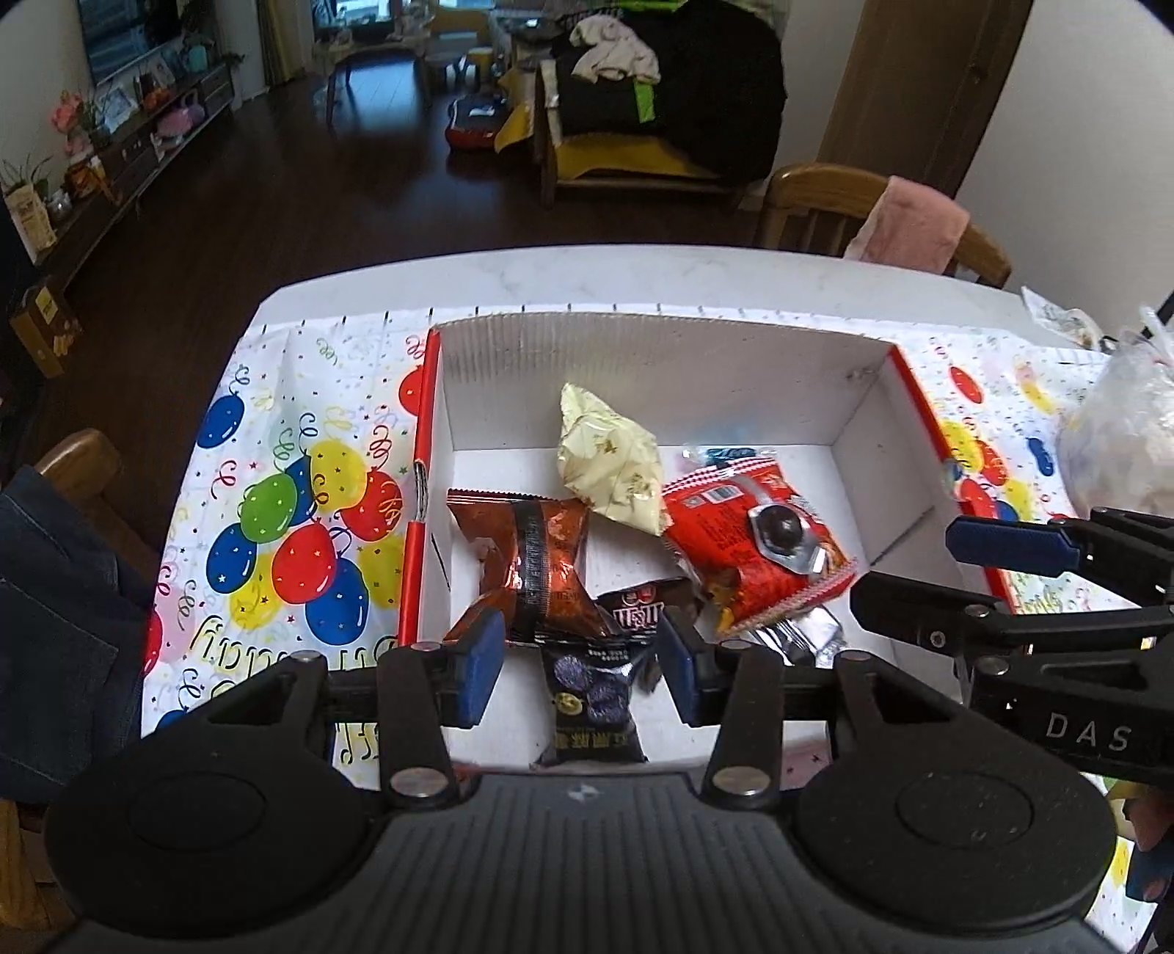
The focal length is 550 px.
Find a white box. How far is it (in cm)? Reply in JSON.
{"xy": [845, 419], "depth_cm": 35.6}
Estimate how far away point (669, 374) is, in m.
0.316
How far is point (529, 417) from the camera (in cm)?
33.5
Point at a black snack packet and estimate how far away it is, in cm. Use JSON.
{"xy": [588, 677], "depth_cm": 24.1}
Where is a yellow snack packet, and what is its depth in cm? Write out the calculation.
Position in the image: (609, 461)
Opposite edges: (585, 502), (637, 423)
Span in pixels = sqrt((637 - 585)^2 + (502 - 423)^2) = 95 px
Real span ≈ 5.1 cm
Depth = focal length * real span / span in pixels = 550 * 5.1 / 95 = 29.5 cm
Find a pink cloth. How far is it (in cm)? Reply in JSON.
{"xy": [915, 227], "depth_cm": 67.1}
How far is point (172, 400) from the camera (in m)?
1.266
